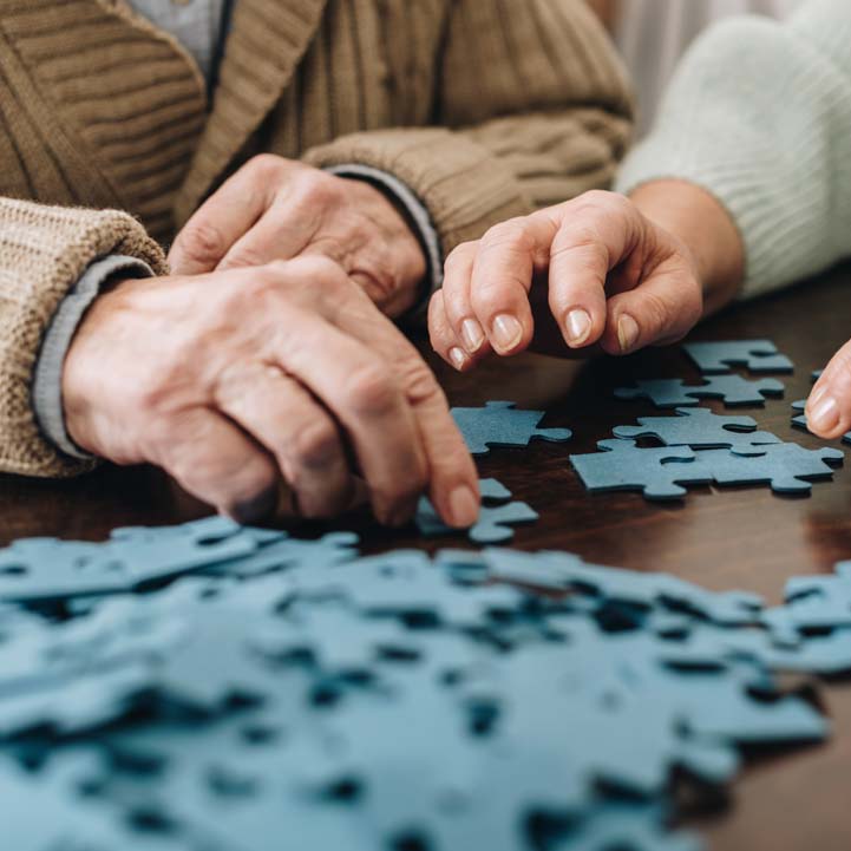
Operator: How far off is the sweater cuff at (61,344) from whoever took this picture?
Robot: Close to 54.2 cm.
